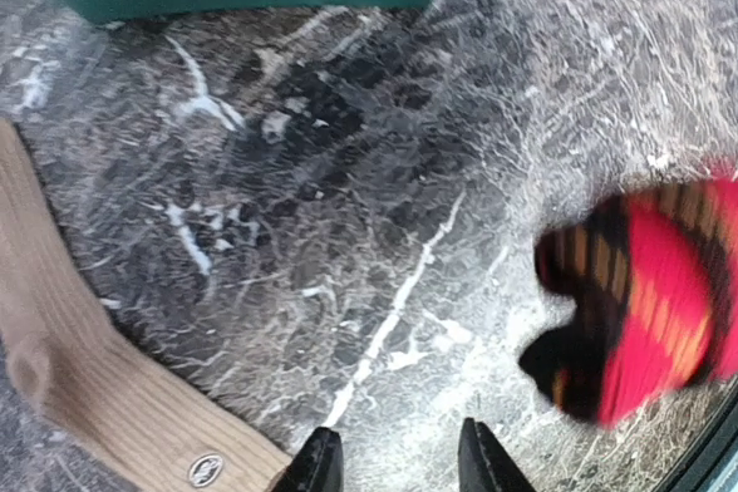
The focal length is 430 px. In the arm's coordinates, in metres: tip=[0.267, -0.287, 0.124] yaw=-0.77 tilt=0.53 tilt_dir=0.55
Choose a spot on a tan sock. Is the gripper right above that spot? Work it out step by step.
Tan sock: at (132, 413)
Spot straight below the gripper: (367, 349)
Gap right in the picture ≈ -0.127 m
Gap up in the picture ≈ -0.038 m
Picture right, in the arm's axes = (cos(yaw), sin(yaw)) = (cos(-0.77), sin(-0.77)) = (0.718, -0.696)
Picture up, in the arm's axes = (-sin(yaw), cos(yaw)) = (0.696, 0.718)
Move = gap right * picture right + gap up * picture up = -0.127 * (0.718, -0.696) + (-0.038) * (0.696, 0.718) = (-0.118, 0.061) m
New position = tip + move = (0.267, -0.287) + (-0.118, 0.061) = (0.149, -0.226) m
Length of the move = sqrt((-0.118)^2 + 0.061^2) = 0.133 m
Lined up (within 0.02 m)? 0.133 >= 0.02, so no
